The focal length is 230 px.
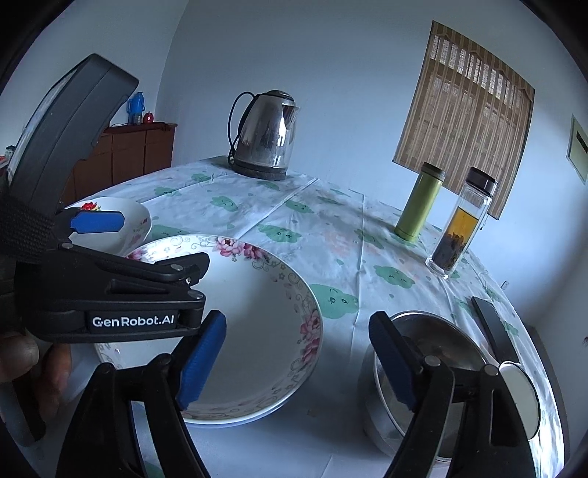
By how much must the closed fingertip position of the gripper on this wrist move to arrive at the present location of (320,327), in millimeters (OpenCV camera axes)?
(16, 16, 25)

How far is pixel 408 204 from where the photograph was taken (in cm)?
46.4

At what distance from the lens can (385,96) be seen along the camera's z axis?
51.91 inches

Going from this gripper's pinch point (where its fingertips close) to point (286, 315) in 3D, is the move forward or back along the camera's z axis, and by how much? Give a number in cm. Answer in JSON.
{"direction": "forward", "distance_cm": 5.7}

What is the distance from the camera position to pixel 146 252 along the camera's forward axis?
6.71 inches

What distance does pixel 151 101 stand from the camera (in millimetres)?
1704

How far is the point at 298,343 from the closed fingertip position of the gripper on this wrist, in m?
0.042

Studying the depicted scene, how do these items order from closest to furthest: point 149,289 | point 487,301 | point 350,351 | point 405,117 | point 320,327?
point 149,289, point 320,327, point 350,351, point 487,301, point 405,117

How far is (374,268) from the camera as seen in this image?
325 mm

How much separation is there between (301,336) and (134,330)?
0.396 ft

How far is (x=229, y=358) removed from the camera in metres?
0.149

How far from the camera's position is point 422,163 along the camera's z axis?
1506 mm

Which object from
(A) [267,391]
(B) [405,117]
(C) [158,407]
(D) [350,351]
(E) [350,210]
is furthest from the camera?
(B) [405,117]

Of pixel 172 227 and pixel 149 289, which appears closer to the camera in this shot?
pixel 149 289

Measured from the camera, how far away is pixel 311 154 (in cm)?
168.9

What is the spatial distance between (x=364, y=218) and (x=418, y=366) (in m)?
0.470

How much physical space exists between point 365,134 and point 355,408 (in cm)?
178.3

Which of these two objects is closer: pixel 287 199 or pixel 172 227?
pixel 172 227

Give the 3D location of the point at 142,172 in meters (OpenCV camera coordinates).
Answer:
(-1.497, -0.787, 1.723)

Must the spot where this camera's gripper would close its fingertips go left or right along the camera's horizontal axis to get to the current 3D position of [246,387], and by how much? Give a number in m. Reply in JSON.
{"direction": "left", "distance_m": 0.034}

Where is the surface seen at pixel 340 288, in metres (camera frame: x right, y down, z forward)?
(0.052, 0.041, 0.260)

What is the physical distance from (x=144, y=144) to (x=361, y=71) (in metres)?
1.989

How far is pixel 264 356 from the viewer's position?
15.7 cm

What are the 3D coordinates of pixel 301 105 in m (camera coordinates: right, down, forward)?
(0.042, -1.173, 1.520)

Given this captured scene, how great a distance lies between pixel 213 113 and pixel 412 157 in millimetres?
1795

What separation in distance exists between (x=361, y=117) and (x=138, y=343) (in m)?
1.831

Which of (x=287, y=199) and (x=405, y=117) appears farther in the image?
(x=405, y=117)
